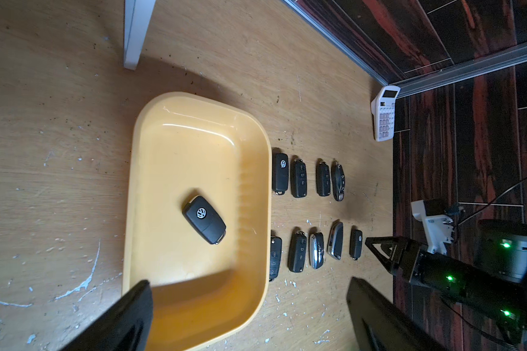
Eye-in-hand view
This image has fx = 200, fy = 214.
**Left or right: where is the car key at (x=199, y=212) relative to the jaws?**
left

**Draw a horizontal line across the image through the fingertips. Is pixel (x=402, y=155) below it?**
no

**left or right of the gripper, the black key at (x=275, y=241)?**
right

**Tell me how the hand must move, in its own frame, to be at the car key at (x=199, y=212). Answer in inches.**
left 2.4 in; down 2.8 in; forward 5.9 in

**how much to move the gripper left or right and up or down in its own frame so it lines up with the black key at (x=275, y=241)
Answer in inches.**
right 1.9 in; down 6.5 in

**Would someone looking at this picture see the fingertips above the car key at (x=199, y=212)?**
no

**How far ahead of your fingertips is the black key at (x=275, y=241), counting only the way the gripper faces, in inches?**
7.8 in

